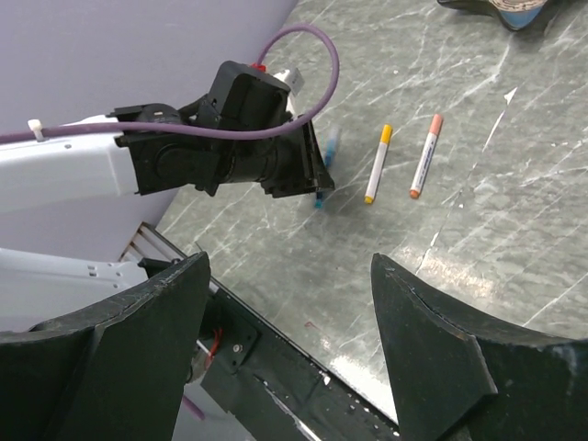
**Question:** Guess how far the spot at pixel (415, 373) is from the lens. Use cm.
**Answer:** It's 9.0 cm away.

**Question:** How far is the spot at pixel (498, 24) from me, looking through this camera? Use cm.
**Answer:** I'd estimate 50.8 cm.

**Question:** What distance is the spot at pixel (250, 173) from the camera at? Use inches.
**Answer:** Approximately 15.2 in.

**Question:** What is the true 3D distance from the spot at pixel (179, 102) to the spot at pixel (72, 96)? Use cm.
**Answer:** Around 18.7 cm.

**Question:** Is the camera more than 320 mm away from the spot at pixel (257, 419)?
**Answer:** Yep.

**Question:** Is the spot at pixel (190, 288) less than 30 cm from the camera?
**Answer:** Yep.

